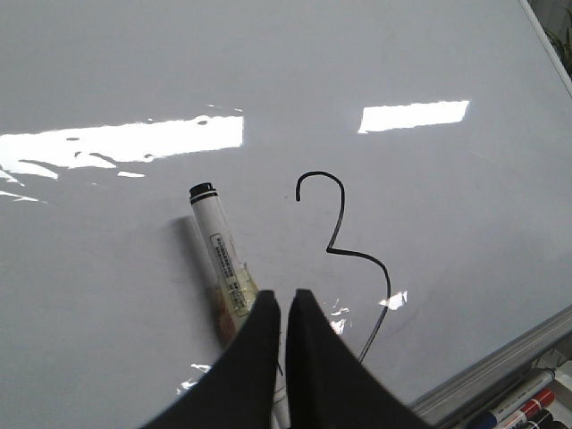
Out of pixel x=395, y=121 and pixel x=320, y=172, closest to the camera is pixel x=320, y=172.
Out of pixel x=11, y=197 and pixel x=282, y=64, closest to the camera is pixel x=11, y=197.
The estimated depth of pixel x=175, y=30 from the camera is 28.5 centimetres.
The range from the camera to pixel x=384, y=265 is 30.1 centimetres.
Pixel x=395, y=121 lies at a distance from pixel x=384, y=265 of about 12.8 centimetres.
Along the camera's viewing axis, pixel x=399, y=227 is 32.2 centimetres out.
